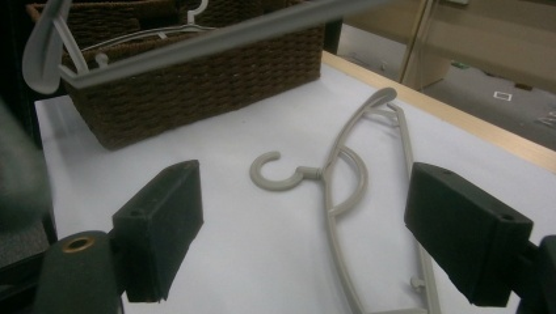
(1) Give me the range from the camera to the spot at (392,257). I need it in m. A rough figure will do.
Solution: 0.25 m.
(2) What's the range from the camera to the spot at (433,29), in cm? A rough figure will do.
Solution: 149 cm.
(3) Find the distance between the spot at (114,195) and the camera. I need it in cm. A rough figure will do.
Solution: 30 cm.
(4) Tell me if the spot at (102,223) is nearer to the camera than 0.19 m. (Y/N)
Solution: N.
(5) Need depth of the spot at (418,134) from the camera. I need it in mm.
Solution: 399 mm.
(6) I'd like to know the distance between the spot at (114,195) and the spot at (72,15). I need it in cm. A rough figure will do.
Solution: 36 cm.
